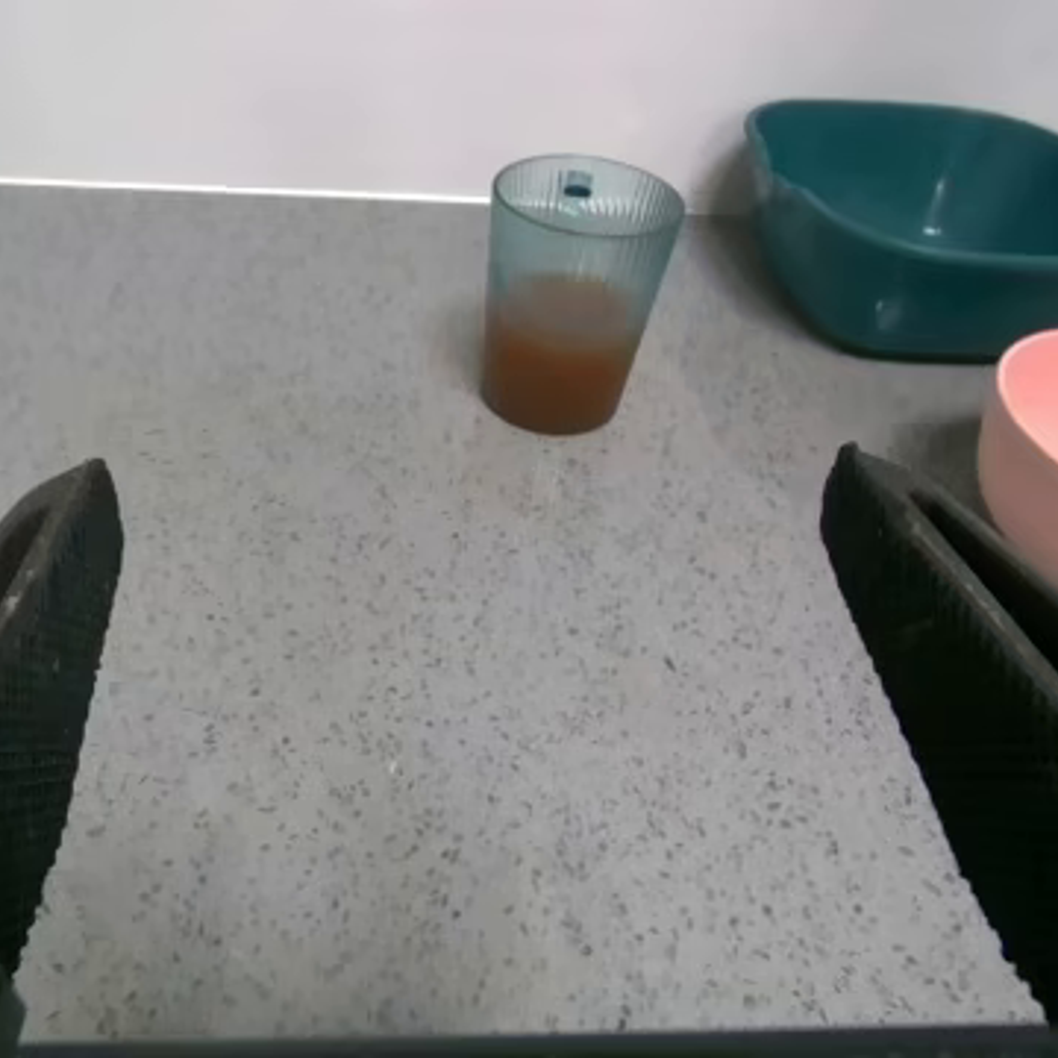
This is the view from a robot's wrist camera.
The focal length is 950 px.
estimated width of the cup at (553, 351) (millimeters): 72
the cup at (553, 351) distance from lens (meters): 0.43
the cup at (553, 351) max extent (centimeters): 13
